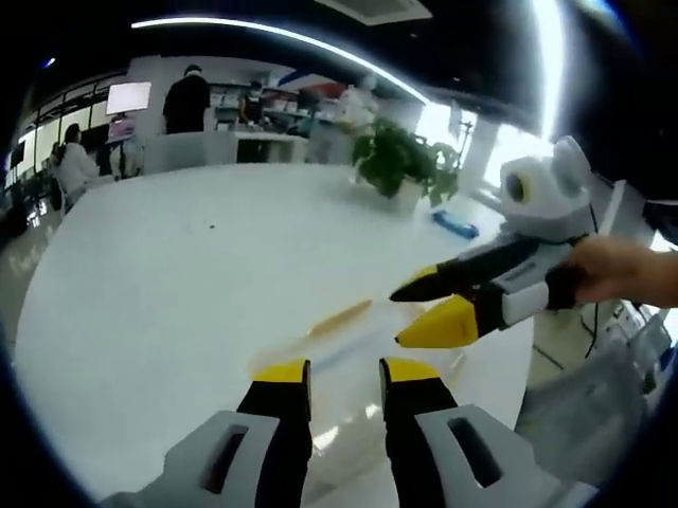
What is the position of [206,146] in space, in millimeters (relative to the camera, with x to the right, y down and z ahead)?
(-596, -464, 742)

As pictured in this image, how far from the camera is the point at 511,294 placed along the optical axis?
103 millimetres

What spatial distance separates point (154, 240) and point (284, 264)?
0.27 metres

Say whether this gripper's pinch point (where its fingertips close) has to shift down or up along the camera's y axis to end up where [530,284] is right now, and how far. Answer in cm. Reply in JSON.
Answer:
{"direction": "up", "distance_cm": 3.3}

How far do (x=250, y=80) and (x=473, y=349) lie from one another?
4.72m

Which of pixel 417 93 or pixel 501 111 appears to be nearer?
pixel 501 111

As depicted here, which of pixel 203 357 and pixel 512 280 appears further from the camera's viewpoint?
pixel 203 357

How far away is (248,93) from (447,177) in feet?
13.40

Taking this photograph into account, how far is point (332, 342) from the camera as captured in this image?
0.24 m

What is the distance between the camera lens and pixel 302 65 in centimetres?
325.6

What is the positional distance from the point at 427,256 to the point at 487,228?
672 millimetres

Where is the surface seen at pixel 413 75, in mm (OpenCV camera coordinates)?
(1449, -3807, 3464)

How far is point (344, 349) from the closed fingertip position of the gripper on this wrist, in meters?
0.13

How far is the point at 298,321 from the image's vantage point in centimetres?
26.0

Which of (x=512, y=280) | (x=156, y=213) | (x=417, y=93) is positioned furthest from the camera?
(x=417, y=93)

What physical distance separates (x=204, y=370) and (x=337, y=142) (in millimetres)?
1830

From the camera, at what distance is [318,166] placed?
3.708 ft

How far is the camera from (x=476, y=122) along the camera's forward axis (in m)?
3.49

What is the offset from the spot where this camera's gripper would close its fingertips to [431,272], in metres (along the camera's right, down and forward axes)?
(0.077, -0.035, 0.060)

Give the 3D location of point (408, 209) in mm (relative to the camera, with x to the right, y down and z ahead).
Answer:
(203, -148, 693)

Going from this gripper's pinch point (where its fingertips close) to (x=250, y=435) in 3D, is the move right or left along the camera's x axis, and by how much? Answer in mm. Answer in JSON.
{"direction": "left", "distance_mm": 27}

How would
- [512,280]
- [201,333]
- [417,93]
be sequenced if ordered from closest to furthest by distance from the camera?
[512,280] → [201,333] → [417,93]

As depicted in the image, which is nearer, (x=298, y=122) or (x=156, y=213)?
(x=156, y=213)

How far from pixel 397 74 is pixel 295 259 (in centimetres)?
495.3

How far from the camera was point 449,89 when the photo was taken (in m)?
3.46

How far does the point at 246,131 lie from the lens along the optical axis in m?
2.87

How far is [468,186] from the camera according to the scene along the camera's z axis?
398.8 cm
